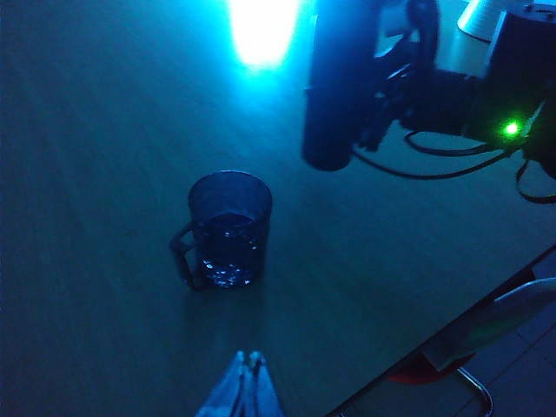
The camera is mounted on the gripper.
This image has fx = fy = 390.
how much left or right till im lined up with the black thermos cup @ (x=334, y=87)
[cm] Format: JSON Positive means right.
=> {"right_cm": 5.2}
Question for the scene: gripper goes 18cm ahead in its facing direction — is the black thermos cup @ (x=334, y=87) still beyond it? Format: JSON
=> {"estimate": true}
